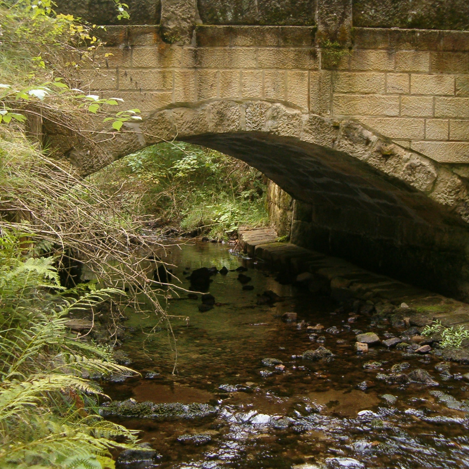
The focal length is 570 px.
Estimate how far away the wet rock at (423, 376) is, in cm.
401.6
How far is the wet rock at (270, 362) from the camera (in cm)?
443.8
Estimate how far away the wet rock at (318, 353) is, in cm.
457.8
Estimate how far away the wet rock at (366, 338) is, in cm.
489.5
